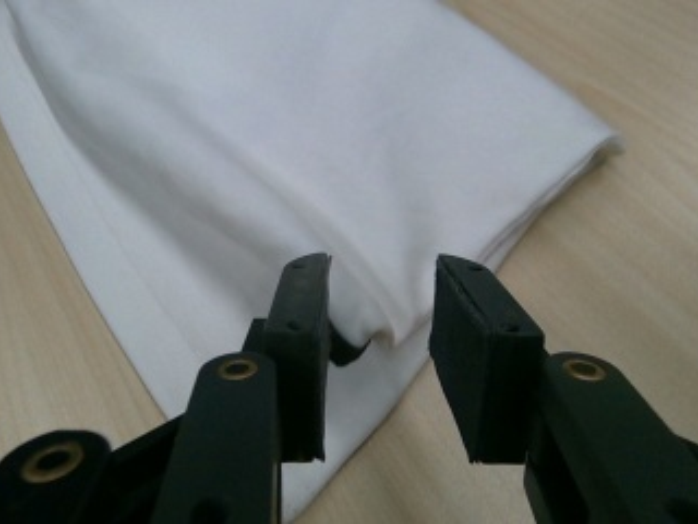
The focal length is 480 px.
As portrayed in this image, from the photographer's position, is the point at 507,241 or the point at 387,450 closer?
the point at 387,450

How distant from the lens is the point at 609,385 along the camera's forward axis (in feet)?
0.22

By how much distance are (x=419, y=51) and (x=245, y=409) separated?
0.695 feet

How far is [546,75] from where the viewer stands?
22.4 cm

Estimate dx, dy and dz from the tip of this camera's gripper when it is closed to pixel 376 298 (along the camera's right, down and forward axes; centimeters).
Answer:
(0.3, 0.6, 5.0)

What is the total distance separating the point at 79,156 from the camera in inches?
8.01

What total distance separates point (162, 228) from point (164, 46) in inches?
3.92

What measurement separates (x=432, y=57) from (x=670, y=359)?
0.527ft

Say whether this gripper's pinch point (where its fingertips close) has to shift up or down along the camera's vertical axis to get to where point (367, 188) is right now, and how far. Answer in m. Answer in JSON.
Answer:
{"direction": "up", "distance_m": 0.036}

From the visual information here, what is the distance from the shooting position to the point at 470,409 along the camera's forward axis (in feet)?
0.26

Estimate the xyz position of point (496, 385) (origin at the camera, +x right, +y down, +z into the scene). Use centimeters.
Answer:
(2.2, 1.9, 7.3)

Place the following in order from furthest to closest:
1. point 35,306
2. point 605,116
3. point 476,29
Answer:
point 476,29
point 605,116
point 35,306

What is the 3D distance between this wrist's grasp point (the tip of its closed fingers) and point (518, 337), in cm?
4.6

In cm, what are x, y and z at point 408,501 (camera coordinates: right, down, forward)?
(1.8, 7.2, 14.2)

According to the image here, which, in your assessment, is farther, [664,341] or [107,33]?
[107,33]

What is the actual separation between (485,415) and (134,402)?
129mm

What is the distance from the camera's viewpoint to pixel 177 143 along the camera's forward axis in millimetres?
189

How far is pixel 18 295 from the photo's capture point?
0.587 ft

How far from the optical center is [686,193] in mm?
187

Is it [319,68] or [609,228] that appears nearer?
[609,228]

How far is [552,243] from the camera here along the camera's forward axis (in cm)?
17.8

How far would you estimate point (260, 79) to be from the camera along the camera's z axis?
0.22 meters

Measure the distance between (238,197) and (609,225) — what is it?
140mm

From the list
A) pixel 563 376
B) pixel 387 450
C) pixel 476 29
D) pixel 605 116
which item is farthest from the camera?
pixel 476 29

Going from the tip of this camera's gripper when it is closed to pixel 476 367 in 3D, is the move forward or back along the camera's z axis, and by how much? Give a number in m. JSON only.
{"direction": "back", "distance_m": 0.037}

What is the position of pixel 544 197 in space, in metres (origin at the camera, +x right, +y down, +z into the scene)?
(0.075, -0.025, 0.185)

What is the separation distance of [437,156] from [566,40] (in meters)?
0.11
